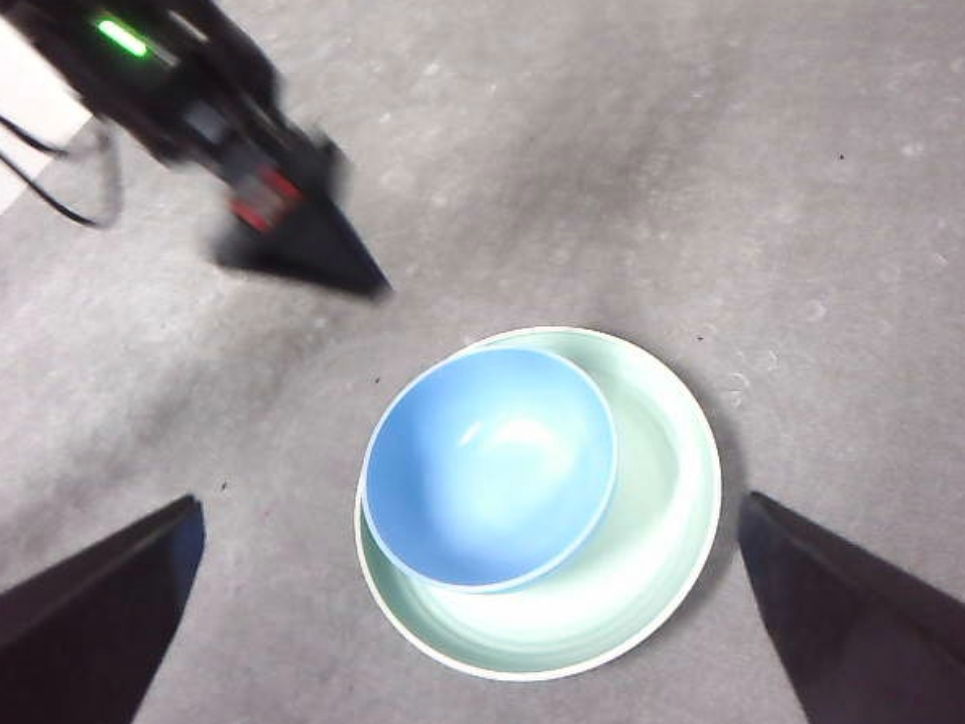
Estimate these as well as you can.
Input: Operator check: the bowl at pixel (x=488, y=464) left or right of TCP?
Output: right
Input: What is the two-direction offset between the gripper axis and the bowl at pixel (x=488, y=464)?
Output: 0.4 in right and 5.8 in down
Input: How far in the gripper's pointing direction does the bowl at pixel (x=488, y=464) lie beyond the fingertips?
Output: 10.5 in
